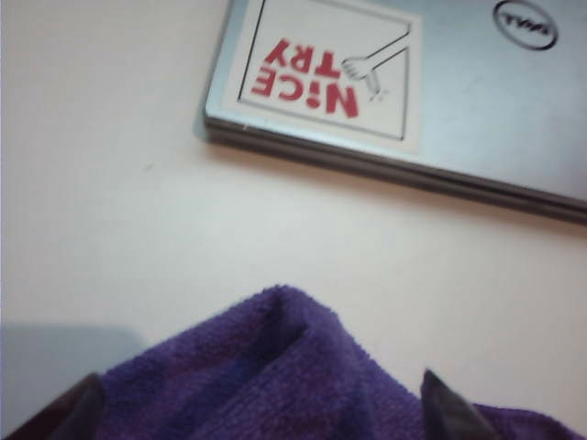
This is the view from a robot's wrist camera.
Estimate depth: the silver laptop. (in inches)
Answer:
approx. 8.3 inches
